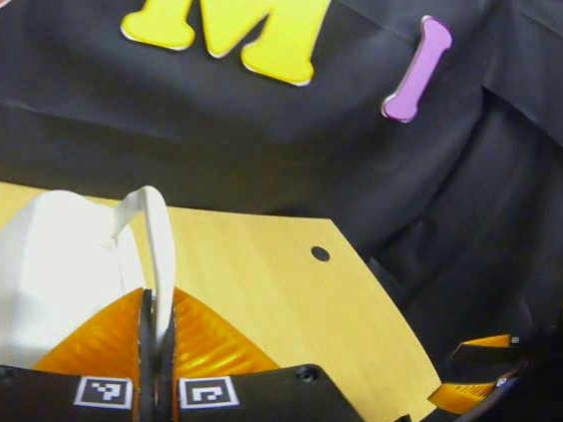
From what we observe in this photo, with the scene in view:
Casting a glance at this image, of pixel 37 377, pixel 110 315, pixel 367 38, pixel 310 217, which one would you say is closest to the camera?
pixel 37 377

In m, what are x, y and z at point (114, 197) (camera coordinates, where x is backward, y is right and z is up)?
(-0.557, -0.317, 0.022)

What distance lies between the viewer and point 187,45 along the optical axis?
41.4 cm

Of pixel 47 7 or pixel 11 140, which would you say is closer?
pixel 47 7

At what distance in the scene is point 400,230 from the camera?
100.1cm

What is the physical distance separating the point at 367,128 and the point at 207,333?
0.69 meters

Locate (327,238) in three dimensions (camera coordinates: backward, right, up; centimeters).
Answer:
(-83.6, 12.3, -8.1)

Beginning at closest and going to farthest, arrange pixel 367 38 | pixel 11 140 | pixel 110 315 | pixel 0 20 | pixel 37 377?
1. pixel 37 377
2. pixel 110 315
3. pixel 0 20
4. pixel 11 140
5. pixel 367 38

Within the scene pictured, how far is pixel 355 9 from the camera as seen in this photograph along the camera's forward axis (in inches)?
19.62

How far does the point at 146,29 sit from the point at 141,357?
475 millimetres

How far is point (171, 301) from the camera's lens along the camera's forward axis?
113 millimetres

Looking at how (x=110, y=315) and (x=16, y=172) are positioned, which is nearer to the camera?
(x=110, y=315)

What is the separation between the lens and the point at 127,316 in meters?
0.11

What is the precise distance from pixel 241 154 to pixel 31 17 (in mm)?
465

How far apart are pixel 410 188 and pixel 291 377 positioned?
0.91 metres

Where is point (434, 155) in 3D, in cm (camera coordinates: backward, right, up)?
(-84.8, 45.5, 14.8)

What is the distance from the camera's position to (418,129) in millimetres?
781

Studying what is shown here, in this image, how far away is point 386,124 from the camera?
0.72 m

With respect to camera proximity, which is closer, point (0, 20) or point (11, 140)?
point (0, 20)

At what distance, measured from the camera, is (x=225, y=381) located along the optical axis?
0.07 meters

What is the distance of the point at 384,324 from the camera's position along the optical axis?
666 millimetres

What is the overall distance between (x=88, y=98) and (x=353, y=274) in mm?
703

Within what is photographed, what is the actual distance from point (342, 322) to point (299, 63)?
549 mm
